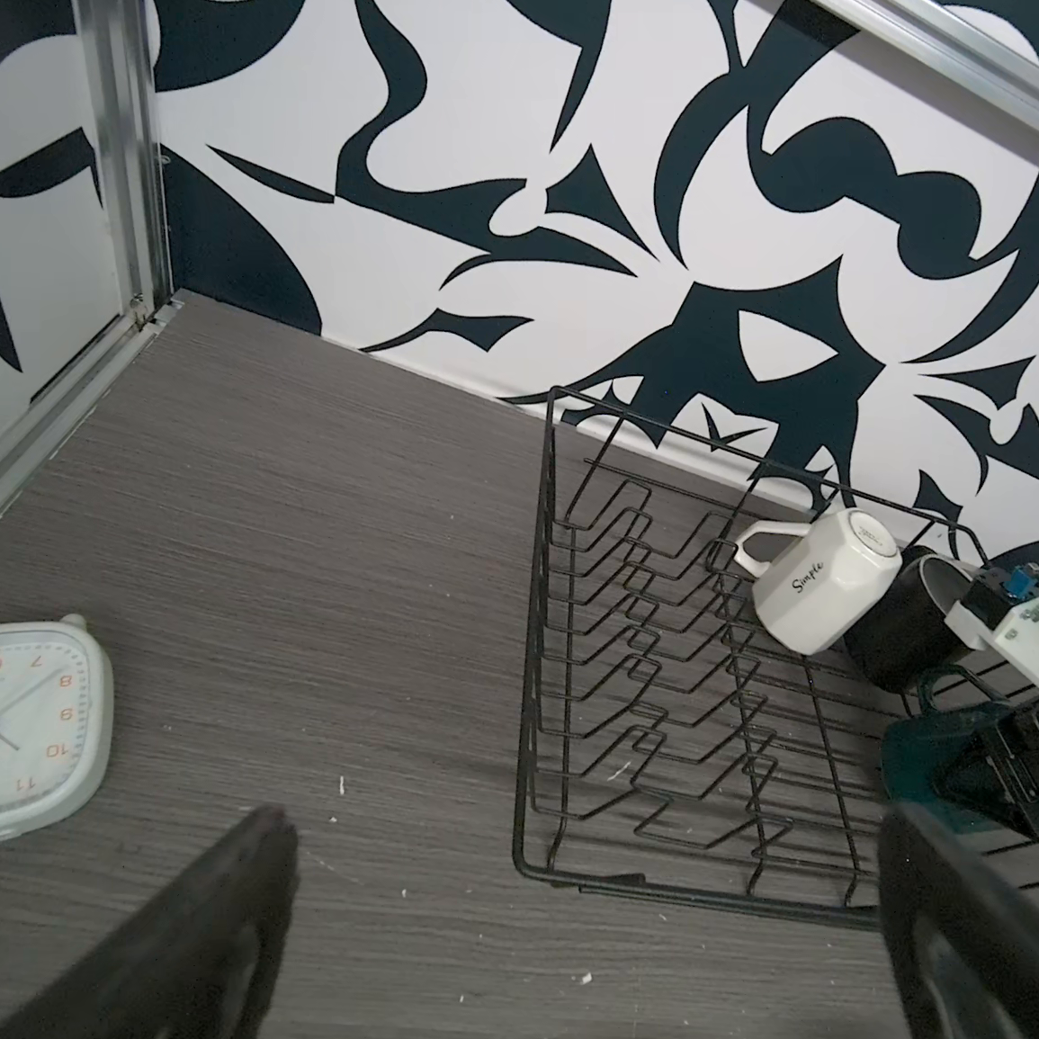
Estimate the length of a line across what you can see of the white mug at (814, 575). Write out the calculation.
Real span ≈ 12.5 cm
Opposite edges: (753, 600), (895, 543)
Span in pixels = √((895 - 753)² + (600 - 543)²) = 153 px
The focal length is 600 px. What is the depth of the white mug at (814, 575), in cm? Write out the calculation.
Depth = focal length × real span / span in pixels = 600 × 12.5 / 153 = 49.0 cm
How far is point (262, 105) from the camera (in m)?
0.489
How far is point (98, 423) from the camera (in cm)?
44.7
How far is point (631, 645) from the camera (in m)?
0.506
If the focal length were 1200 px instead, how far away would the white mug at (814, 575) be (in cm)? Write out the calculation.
Depth = focal length × real span / span in pixels = 1200 × 12.5 / 153 = 98.0 cm
